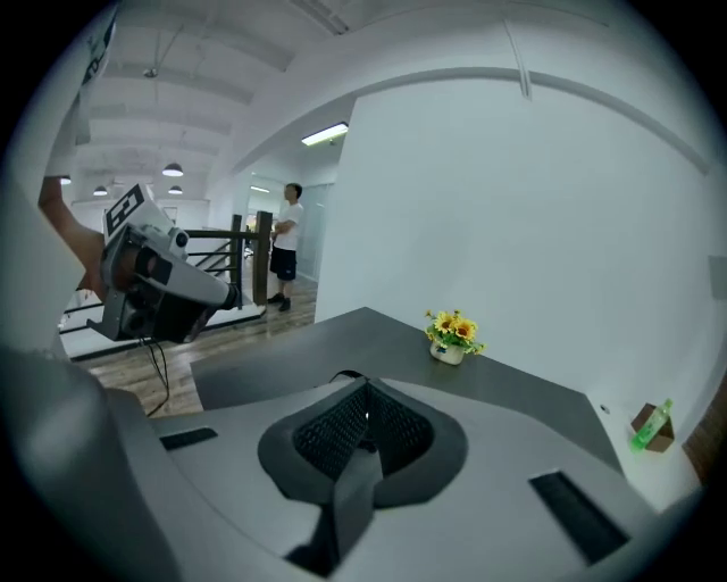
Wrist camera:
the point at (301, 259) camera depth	373.4 cm
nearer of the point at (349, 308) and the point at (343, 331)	The point at (343, 331)
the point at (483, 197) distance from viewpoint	55.3 cm
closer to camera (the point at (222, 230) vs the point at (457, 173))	The point at (457, 173)
